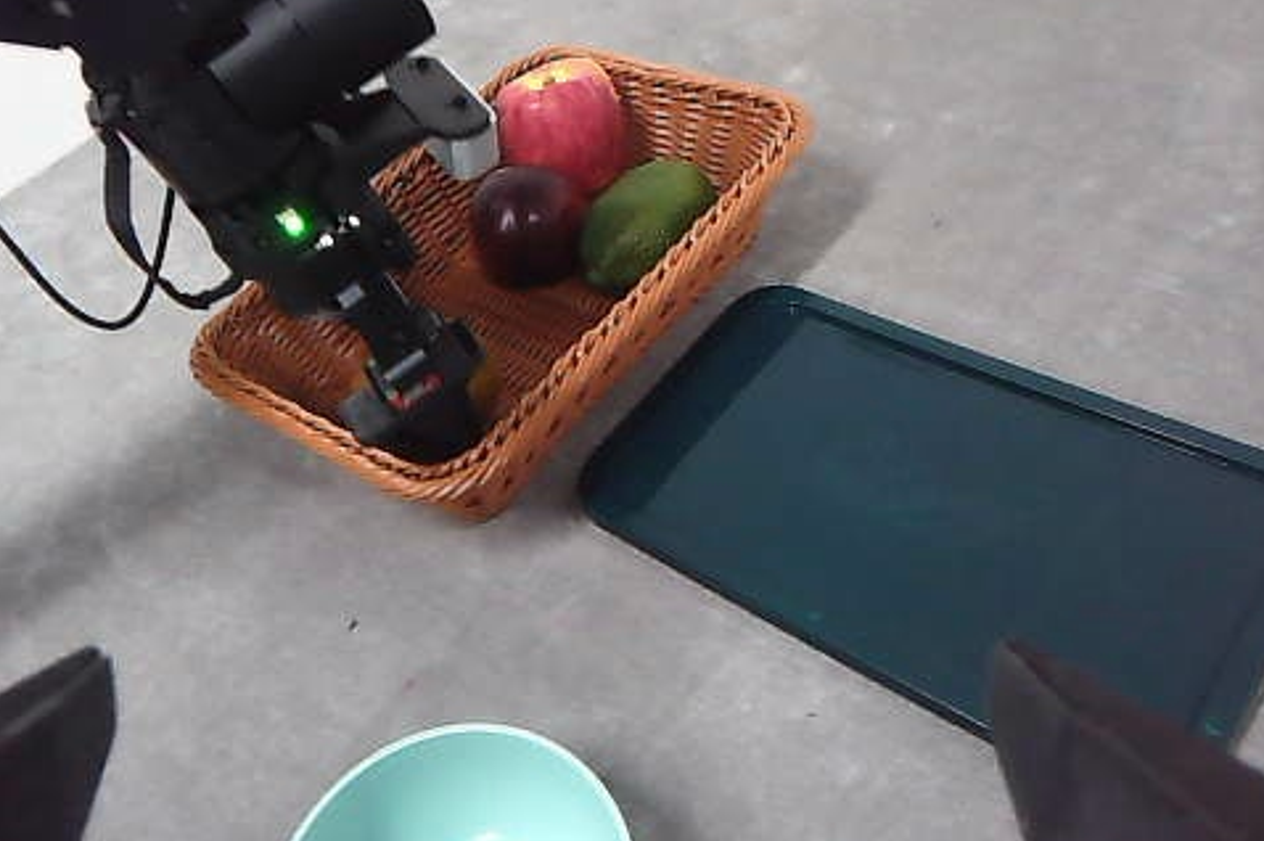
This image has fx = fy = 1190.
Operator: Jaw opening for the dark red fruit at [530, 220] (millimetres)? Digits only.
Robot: 54
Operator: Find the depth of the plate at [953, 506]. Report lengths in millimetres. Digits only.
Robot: 485
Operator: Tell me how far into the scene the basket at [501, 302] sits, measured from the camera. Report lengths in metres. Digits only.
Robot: 0.621
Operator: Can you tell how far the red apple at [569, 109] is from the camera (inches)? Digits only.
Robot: 24.3
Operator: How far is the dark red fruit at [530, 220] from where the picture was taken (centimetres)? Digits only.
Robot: 58.1
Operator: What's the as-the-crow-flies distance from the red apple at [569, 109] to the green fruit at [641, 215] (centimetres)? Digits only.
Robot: 8.7
